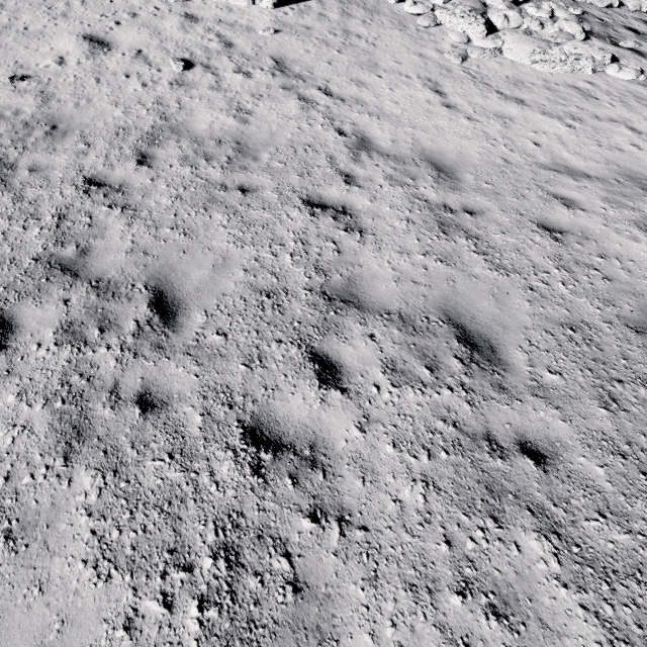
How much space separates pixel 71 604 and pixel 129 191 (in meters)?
5.90

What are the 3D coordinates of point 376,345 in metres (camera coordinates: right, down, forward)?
(0.67, 0.27, 4.09)

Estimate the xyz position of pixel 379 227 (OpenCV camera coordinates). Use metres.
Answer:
(0.95, -1.62, 5.48)

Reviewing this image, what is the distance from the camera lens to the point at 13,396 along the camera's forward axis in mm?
3555

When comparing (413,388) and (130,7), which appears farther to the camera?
(130,7)

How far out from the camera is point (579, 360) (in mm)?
4027

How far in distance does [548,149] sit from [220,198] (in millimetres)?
7216

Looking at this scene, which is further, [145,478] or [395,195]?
[395,195]

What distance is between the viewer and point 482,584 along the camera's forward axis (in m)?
2.67

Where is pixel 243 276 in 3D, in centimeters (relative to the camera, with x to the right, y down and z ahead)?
(-118, -69, 476)

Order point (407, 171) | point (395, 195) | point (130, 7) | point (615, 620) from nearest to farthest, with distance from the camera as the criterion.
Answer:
point (615, 620) → point (395, 195) → point (407, 171) → point (130, 7)

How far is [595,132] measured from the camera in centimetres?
763

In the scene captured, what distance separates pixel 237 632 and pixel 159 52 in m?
12.8

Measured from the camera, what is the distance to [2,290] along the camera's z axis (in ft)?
14.6

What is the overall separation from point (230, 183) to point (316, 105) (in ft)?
11.6

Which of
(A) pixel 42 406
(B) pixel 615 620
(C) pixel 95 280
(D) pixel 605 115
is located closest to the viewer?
(B) pixel 615 620

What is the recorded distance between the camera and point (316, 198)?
232 inches

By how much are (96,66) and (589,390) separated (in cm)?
1289

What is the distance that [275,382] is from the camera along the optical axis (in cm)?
375

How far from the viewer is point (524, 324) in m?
4.36

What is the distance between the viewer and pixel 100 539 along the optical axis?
2.81 metres

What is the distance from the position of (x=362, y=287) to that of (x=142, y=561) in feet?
12.5
